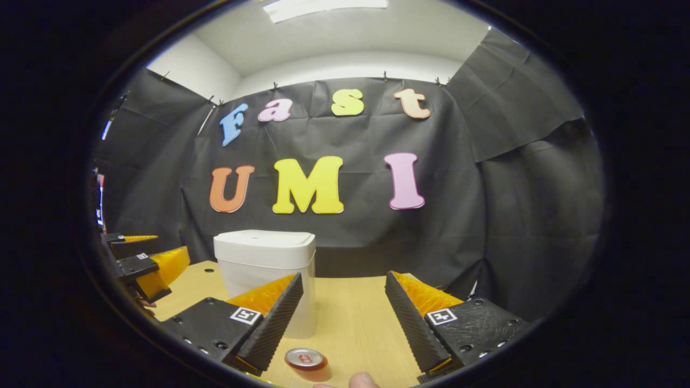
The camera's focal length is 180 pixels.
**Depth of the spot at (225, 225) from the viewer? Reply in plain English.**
Measured from the camera, the spot at (225, 225) is 78.0 centimetres away.

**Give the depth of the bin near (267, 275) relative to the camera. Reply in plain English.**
The distance between the lens and the bin near (267, 275) is 24.9 centimetres.

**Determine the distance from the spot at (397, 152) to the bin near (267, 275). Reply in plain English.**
The vector from the spot at (397, 152) to the bin near (267, 275) has a length of 76.7 centimetres.

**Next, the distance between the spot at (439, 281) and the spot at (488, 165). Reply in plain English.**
The spot at (439, 281) and the spot at (488, 165) are 68.8 centimetres apart.

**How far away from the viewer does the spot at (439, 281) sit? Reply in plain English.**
In camera coordinates, the spot at (439, 281) has a depth of 68.7 centimetres.

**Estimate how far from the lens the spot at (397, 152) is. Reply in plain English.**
The camera is separated from the spot at (397, 152) by 77.5 centimetres.

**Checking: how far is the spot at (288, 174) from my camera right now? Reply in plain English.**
Relative to the camera, the spot at (288, 174) sits at a depth of 80.6 centimetres.

